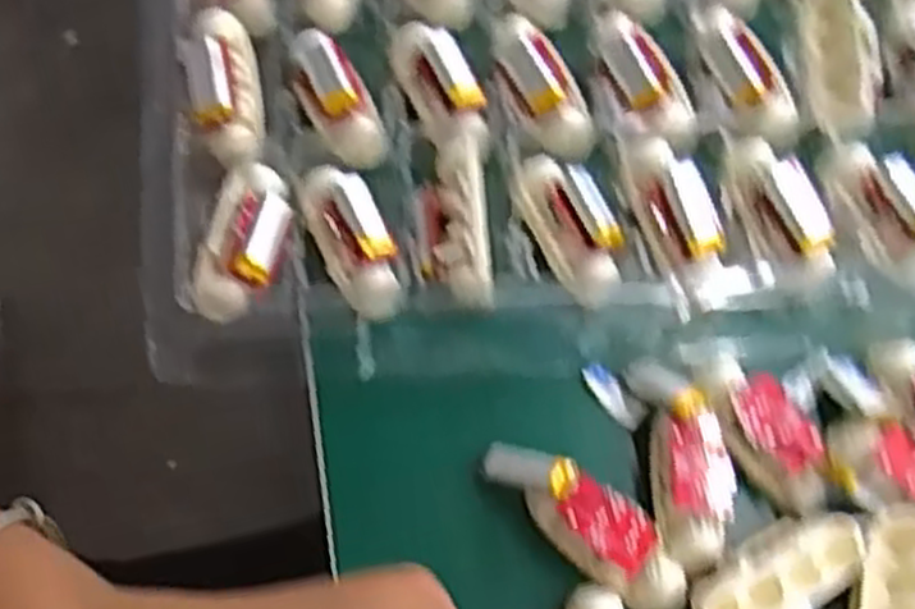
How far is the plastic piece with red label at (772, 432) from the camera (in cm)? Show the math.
Endpoints: (726, 365), (802, 516)
True size ≈ 6.3 cm
Apparent size = sqrt((802 - 726)^2 + (516 - 365)^2) = 169 px
Focal length ≈ 1000 px
Distance = focal length * true size / apparent size = 1000 * 6.3 / 169 = 37.3 cm
